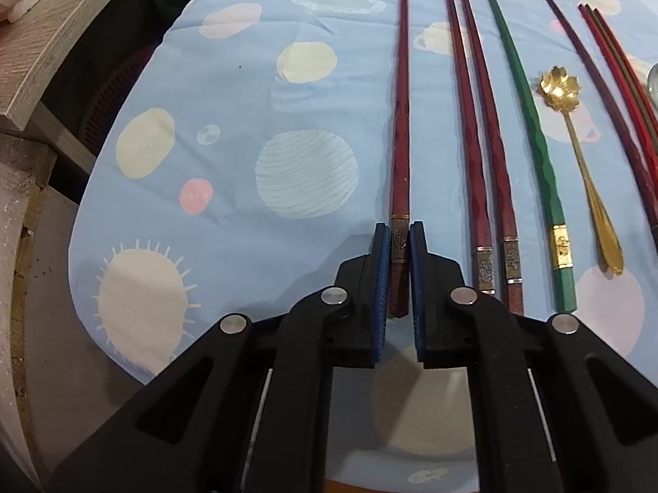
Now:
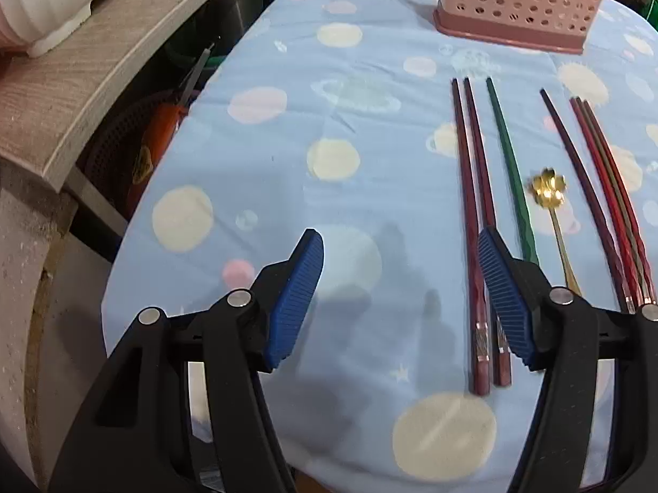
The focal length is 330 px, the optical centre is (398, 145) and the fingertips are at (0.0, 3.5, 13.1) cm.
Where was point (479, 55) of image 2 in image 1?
out of view
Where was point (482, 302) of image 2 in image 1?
[484, 219]
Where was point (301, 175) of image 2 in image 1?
[270, 80]
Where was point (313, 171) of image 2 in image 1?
[283, 74]
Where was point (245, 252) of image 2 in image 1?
[205, 169]
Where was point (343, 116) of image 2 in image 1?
[321, 20]
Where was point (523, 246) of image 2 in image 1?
[533, 153]
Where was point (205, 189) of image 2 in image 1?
[168, 109]
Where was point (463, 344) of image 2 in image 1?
[462, 272]
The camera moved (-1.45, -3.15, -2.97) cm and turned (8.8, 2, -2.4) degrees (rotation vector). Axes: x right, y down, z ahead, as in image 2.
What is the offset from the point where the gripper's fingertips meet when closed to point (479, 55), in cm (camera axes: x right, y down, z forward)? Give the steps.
Match in image 1: out of view, so can't triangulate
Depth ≈ 31.0 cm
Right of the camera ≈ 8.0 cm
Down from the camera ≈ -8.9 cm
Offset = (right, down, depth) - fingertips = (8.0, -8.9, 31.0) - (0.0, 3.5, 13.1) = (8.0, -12.4, 17.9) cm
Between the fingers? no
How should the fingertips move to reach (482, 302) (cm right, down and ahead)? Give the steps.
Match in image 1: (484, 219)
Lens distortion: too large to triangulate
Depth ≈ 15.9 cm
Right of the camera ≈ 4.5 cm
Down from the camera ≈ 8.4 cm
Offset = (right, down, depth) - fingertips = (4.5, 8.4, 15.9) - (0.0, 3.5, 13.1) = (4.5, 4.9, 2.8) cm
Between the fingers? no
